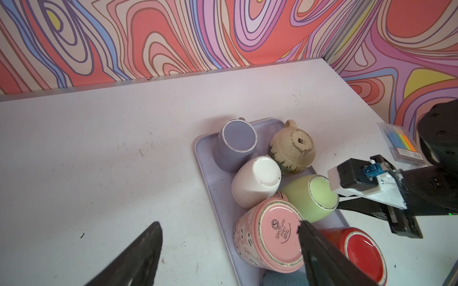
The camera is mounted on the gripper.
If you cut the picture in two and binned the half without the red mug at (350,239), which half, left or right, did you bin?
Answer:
left
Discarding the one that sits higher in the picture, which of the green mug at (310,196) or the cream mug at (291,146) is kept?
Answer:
the green mug
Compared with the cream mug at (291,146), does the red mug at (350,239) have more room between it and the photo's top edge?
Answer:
yes
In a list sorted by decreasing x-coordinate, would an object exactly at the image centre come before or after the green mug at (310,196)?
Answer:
after
